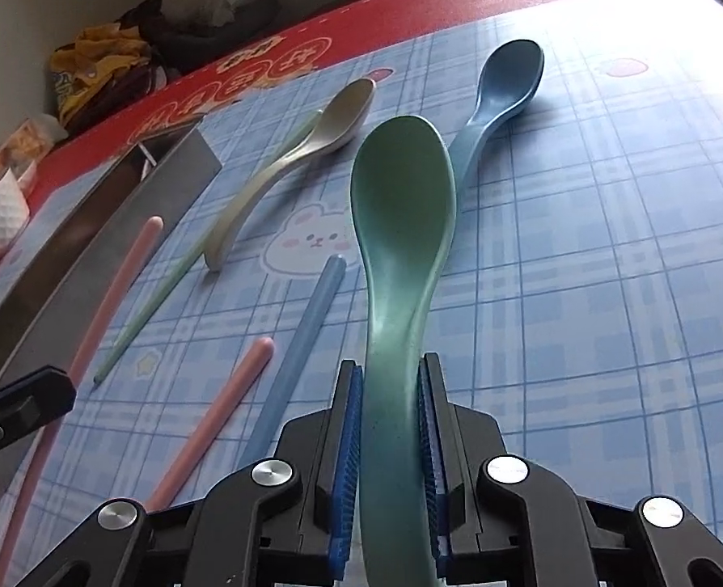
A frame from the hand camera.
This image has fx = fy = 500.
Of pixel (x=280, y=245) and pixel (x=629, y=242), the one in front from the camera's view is pixel (x=629, y=242).
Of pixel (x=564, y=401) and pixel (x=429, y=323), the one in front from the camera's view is pixel (x=564, y=401).
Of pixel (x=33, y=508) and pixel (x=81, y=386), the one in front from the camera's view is pixel (x=33, y=508).
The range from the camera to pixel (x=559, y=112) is 222 millimeters.
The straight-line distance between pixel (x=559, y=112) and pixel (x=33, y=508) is 336 millimeters.
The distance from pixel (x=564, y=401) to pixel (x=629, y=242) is 65 millimeters.
